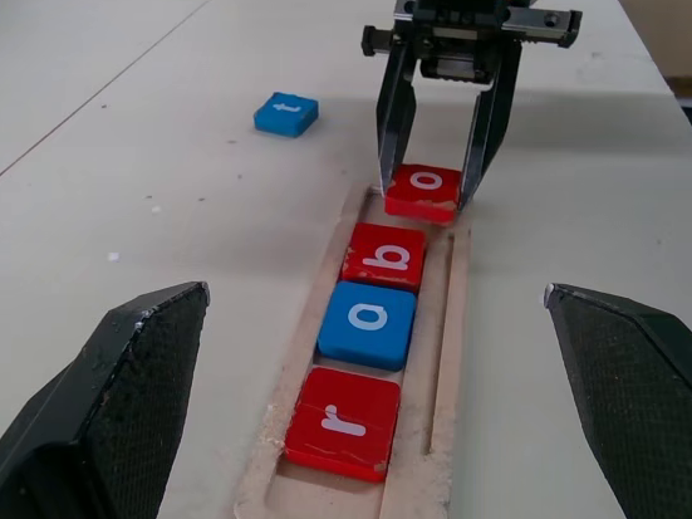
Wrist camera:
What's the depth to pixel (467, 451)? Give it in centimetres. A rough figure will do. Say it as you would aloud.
fifteen centimetres

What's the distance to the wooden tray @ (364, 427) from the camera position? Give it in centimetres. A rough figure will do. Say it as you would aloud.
fourteen centimetres

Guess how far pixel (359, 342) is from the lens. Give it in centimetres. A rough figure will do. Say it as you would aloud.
seventeen centimetres

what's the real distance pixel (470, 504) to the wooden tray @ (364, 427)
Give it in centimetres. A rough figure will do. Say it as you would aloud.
three centimetres

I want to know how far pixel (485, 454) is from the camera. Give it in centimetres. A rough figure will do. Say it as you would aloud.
fourteen centimetres

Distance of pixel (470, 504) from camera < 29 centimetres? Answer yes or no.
yes

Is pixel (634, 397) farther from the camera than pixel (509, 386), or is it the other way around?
pixel (509, 386)

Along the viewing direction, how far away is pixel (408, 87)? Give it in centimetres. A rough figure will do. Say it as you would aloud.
twenty-three centimetres

